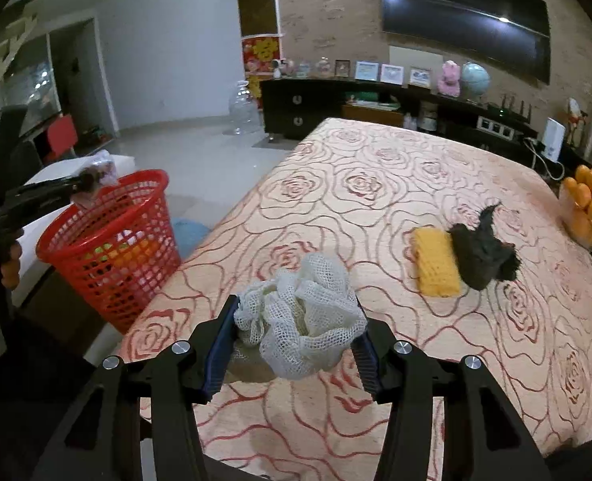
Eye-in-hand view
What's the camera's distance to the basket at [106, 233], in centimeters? 17.6 centimeters
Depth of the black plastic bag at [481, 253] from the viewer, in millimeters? 177 millimeters
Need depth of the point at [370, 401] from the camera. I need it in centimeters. 14.0 centimeters
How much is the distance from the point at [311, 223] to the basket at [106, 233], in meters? 0.218 meters
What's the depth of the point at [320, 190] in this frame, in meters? 0.339 meters
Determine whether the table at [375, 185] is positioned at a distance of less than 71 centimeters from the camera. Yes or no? Yes
